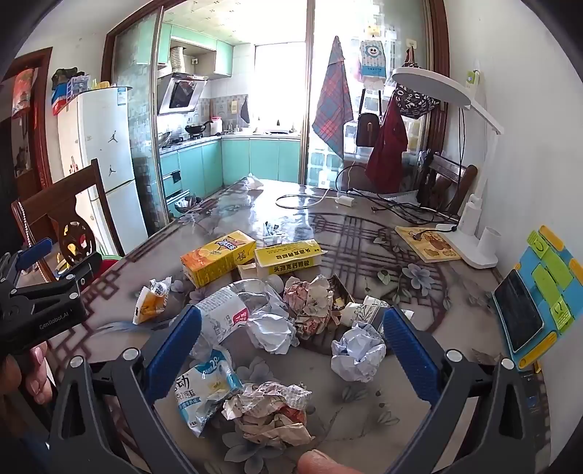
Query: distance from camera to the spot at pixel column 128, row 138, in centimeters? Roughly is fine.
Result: 130 cm
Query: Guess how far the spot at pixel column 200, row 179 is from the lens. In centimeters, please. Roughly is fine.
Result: 252 cm
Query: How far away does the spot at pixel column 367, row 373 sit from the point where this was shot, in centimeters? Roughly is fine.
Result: 19 cm
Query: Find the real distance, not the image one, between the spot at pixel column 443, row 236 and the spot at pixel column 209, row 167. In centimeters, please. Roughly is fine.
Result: 275 cm
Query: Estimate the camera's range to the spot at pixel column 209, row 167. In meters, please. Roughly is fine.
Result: 2.61 m
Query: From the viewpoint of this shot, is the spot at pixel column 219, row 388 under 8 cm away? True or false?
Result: false
